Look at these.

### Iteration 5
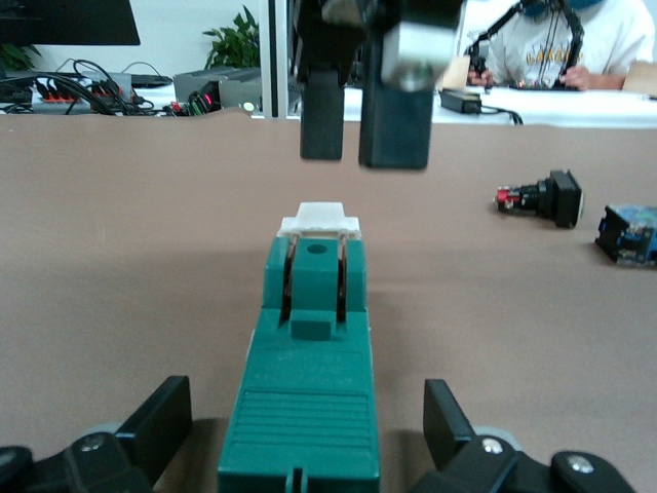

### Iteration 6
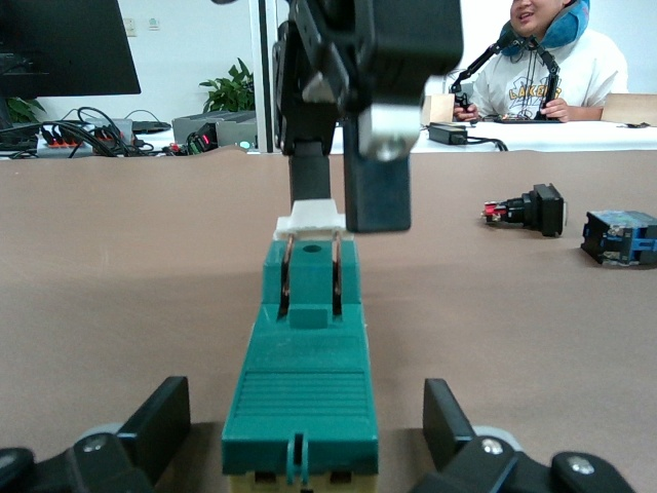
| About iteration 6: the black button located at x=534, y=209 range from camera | 33.1 centimeters |
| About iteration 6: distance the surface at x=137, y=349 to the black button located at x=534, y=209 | 30.9 centimeters |
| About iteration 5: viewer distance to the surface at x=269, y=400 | 12.0 centimeters |
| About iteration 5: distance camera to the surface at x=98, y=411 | 15.1 centimeters |
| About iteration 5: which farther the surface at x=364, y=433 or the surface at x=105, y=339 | The surface at x=105, y=339 |
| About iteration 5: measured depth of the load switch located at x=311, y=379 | 12.8 centimeters |
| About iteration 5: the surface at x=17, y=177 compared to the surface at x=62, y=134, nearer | The surface at x=17, y=177 |
